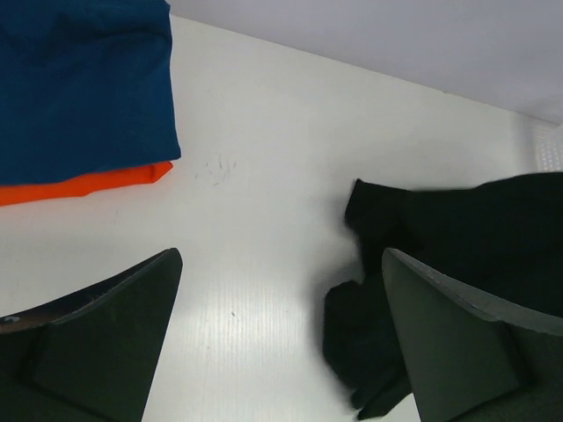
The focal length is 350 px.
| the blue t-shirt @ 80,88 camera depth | 35 cm |
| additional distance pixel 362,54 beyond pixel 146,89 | 21 cm |
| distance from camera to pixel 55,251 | 40 cm |
